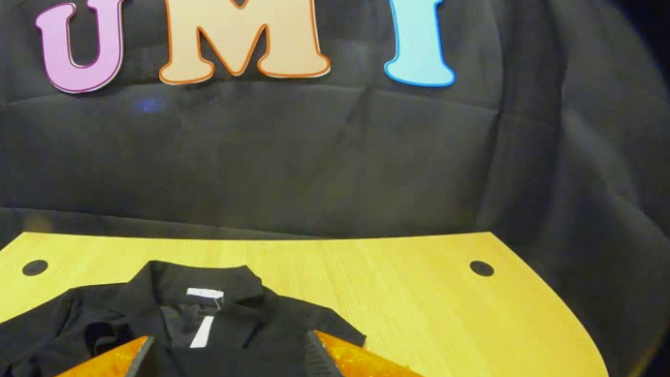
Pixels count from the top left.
Measured from the camera, point (153, 16) sits behind point (166, 299) by 147 millimeters.
Of point (166, 260) and point (216, 180), nearest the camera position is point (166, 260).
In the comparison between point (321, 198) and point (332, 319), the closer to the camera is point (332, 319).
Point (208, 109) has a depth from the camera of 619 millimeters.
As the crow flies, point (166, 299) to point (166, 260) is 127 millimeters.
